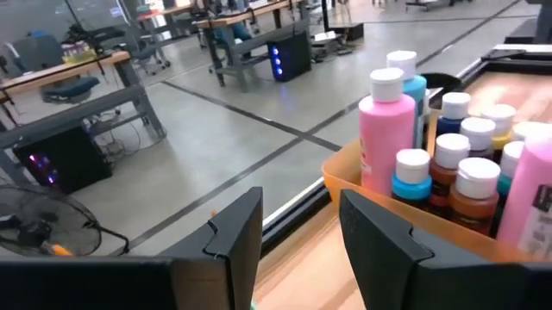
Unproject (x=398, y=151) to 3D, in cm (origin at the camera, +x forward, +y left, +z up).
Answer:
(25.9, -11.2, 0.5)

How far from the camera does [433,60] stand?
2827 mm

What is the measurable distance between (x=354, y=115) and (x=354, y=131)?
0.241 m

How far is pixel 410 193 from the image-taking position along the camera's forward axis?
0.246m

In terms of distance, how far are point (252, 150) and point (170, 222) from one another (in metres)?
0.816

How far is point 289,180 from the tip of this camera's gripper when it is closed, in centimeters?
167.9

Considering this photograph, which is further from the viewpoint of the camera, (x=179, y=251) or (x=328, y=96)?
(x=328, y=96)

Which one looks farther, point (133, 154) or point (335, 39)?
point (335, 39)

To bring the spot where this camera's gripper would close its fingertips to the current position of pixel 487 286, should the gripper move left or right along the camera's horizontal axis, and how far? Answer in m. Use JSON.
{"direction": "right", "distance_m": 0.020}

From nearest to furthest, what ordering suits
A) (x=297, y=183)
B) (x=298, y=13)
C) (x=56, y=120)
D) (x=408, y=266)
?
1. (x=408, y=266)
2. (x=297, y=183)
3. (x=56, y=120)
4. (x=298, y=13)

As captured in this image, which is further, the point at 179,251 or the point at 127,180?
the point at 127,180

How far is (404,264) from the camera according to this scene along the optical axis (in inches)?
2.41

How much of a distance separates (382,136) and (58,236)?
1.688 meters

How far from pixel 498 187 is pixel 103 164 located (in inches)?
104.81

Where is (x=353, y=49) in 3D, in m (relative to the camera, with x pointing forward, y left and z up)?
(3.759, -1.019, 1.459)

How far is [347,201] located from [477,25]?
4.496 meters

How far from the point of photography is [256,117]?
105.17 inches

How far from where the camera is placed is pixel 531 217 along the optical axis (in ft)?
0.576

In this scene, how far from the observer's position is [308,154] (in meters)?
1.969

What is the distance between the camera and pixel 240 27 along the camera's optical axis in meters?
3.169

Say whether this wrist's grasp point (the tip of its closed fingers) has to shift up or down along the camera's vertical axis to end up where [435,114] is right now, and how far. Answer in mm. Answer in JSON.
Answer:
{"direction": "up", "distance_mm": 73}

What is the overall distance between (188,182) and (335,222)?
1.847 metres

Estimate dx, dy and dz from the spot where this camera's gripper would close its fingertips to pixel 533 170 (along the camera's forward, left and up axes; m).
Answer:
(0.057, -0.144, 0.011)

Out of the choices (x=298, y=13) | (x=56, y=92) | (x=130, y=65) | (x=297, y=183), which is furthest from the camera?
(x=298, y=13)

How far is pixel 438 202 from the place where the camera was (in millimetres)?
258

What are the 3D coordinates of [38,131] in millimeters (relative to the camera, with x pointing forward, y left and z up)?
(2094, 1814, 198)

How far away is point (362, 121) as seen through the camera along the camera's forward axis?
263 millimetres
